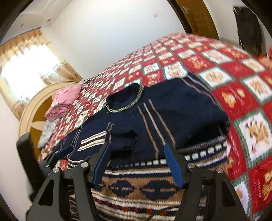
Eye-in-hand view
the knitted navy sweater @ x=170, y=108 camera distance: 23.3cm
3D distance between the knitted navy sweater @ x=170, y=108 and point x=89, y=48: 219.4cm
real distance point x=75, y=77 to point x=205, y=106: 214.1cm
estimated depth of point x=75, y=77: 167.4cm
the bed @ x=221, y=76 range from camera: 20.5cm
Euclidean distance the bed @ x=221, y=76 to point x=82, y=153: 49.5cm
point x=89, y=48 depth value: 160.8cm
